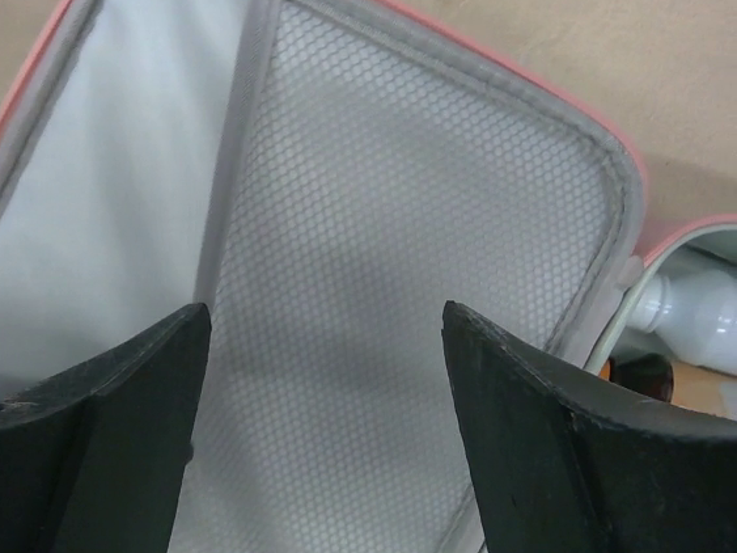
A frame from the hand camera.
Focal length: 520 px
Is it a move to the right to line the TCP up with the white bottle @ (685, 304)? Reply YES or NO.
YES
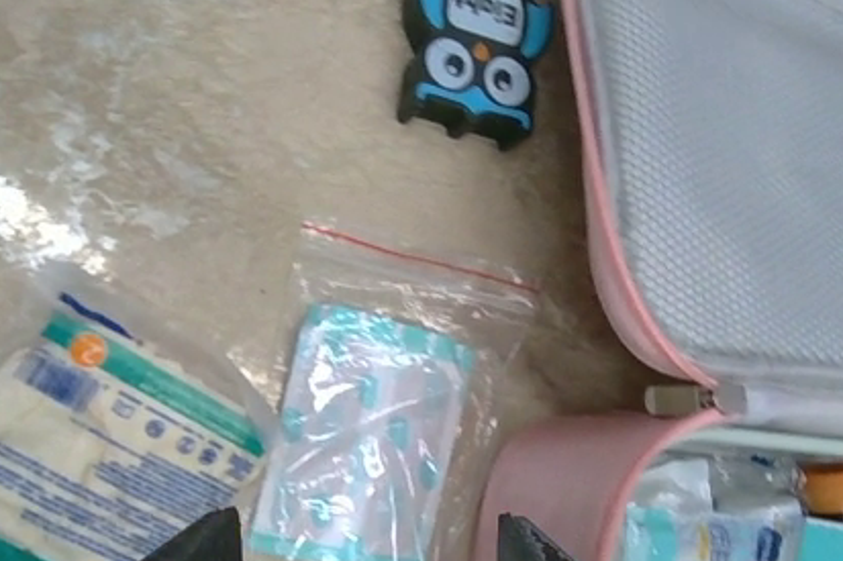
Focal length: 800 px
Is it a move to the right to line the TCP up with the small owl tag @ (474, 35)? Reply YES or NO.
YES
